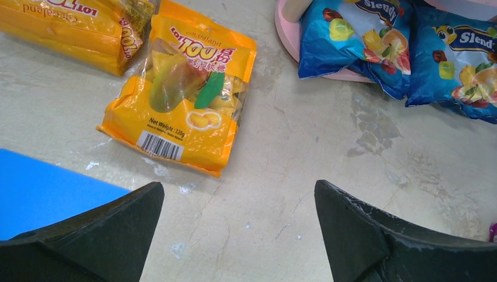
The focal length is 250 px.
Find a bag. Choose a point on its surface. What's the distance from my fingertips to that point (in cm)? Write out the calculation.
Where the fingertips would meet: at (239, 186), depth: about 14.8 cm
Bag: at (173, 114), depth: about 25.0 cm
Ahead = object depth - fingertip depth = 25.0 - 14.8 = 10.2 cm
Right of the fingertips: about -7.1 cm
Down from the fingertips: about -5.3 cm
Distance = sqrt(ahead^2 + right^2 + down^2) = sqrt(10.2^2 + (-7.1)^2 + (-5.3)^2) = 13.5 cm
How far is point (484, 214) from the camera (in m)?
0.43
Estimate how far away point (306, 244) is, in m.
0.33
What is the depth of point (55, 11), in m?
0.25
